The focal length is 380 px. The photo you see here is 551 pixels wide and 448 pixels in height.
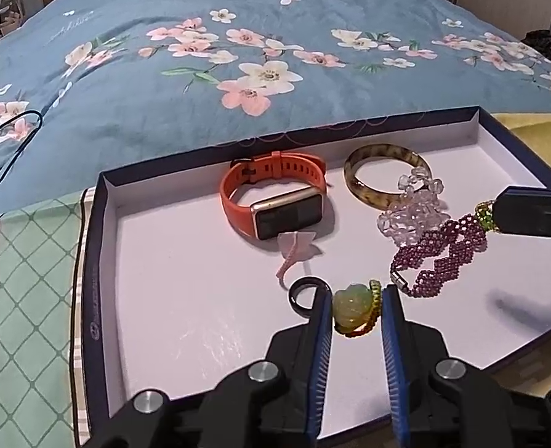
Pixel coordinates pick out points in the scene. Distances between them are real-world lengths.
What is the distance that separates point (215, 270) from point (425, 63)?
592 mm

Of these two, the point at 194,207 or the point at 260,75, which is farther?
the point at 260,75

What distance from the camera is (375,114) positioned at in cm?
45.8

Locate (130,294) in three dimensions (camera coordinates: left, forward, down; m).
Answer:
(0.085, 0.205, 0.040)

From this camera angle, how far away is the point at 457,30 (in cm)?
80.0

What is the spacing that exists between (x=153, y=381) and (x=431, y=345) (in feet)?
0.449

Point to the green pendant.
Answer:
(351, 309)

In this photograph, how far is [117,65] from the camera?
0.533 meters

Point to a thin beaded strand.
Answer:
[484, 214]

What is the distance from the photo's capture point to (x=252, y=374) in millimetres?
84

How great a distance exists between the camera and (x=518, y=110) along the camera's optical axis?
48.7 cm

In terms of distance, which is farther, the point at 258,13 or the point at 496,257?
the point at 258,13

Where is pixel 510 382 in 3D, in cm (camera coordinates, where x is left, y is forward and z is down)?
(-11.2, 15.1, 8.3)

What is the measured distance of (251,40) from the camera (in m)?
0.678

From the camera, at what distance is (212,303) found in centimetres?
19.9

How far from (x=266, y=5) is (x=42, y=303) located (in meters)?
0.928

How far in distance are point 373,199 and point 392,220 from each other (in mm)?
21

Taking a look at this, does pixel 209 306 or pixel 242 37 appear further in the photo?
pixel 242 37

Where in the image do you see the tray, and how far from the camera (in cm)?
(154, 271), 21.6 cm

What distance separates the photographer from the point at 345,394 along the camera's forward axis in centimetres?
16.0
